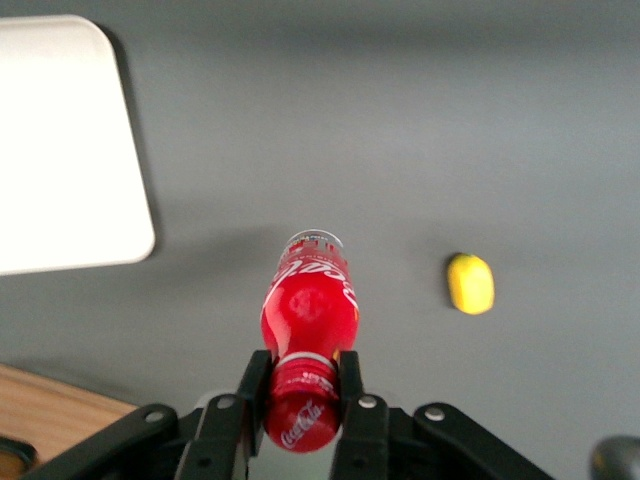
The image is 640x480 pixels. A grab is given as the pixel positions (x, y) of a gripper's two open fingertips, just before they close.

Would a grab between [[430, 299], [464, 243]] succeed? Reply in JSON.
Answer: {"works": false, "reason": "slips"}

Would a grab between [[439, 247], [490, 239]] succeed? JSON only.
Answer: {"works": false, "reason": "misses"}

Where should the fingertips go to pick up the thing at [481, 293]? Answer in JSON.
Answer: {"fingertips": [[438, 294], [493, 269]]}

